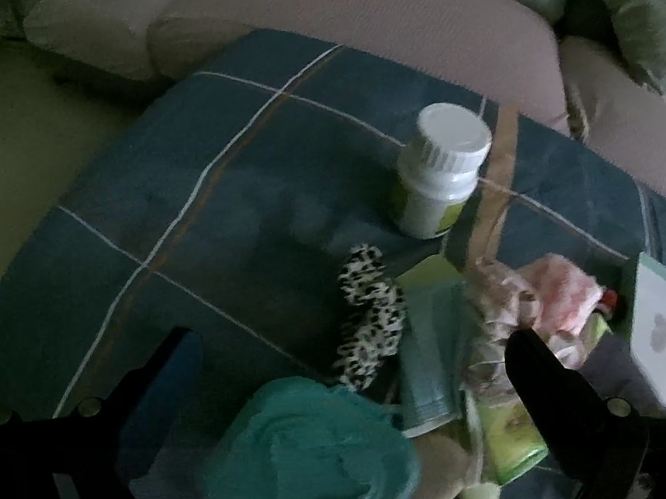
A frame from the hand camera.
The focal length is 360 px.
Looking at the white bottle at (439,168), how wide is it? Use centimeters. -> 5.6 centimeters
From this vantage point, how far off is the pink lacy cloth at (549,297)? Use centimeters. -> 19.5 centimeters
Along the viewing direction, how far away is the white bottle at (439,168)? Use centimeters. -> 21.6 centimeters
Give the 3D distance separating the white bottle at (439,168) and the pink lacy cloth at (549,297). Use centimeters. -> 10.7 centimeters
